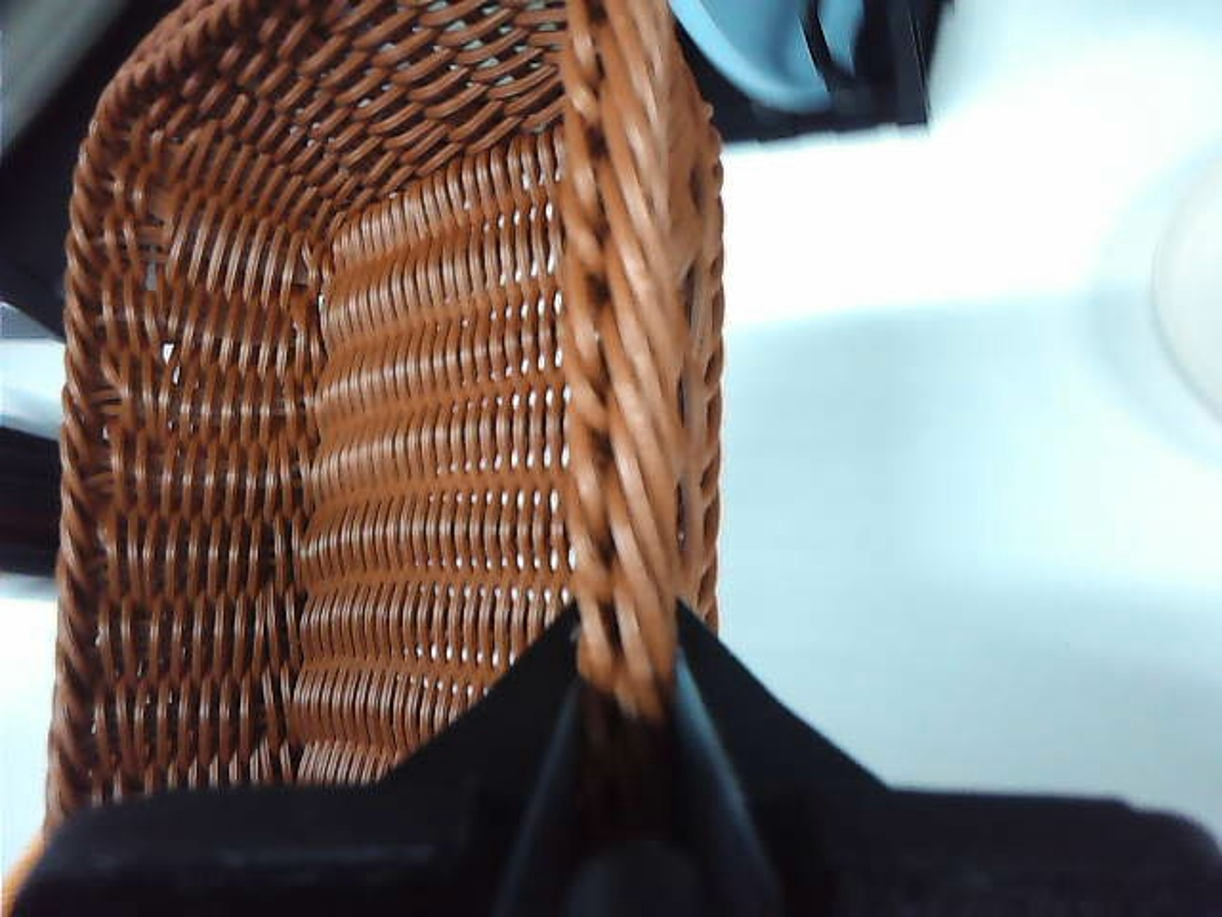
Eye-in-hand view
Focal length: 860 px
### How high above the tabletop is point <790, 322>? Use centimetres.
Approximately 0.0 centimeters

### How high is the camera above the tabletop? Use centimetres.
Approximately 34.9 centimeters

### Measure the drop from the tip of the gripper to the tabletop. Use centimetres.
Approximately 23.9 centimeters

